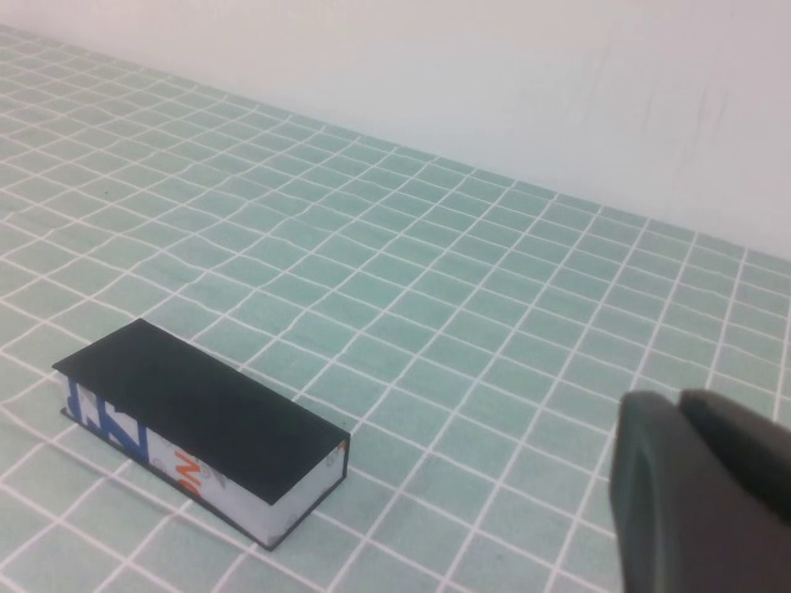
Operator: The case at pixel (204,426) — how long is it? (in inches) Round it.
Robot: About 7 inches
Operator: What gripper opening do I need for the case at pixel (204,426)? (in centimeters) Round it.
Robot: About 7 centimeters
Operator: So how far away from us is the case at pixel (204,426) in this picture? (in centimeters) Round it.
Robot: About 43 centimeters
